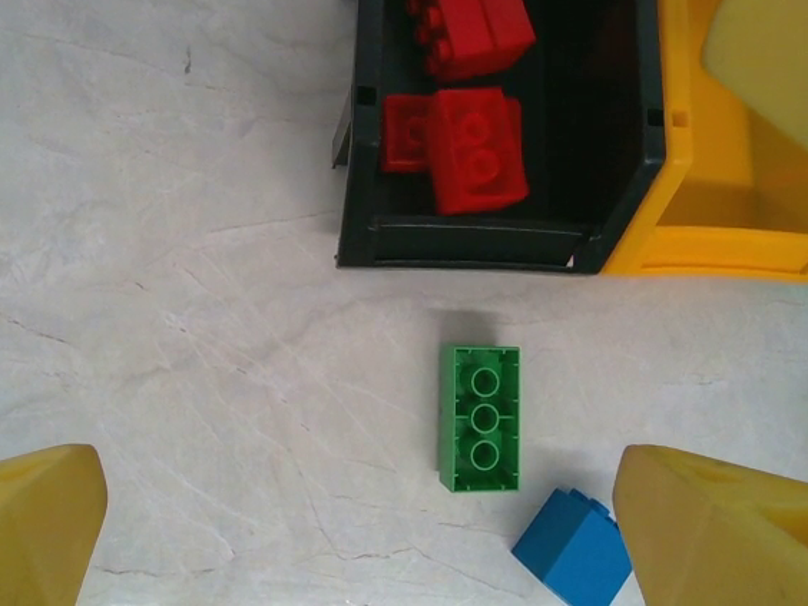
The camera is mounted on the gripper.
Is nudging the small green studded plastic brick seen at column 480, row 376 to the right in the camera frame the way to close the gap between it and the gripper? Return JSON. -> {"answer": "no"}
Panning which way, right or left, would be sensible if you want the blue brick seen at column 572, row 547 centred in the shot? Return JSON. -> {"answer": "right"}
Discarding the one that sits higher in the picture, which of the small green studded plastic brick seen at column 480, row 376 or the blue brick seen at column 572, row 547 is kept? Return JSON. -> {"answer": "the blue brick"}
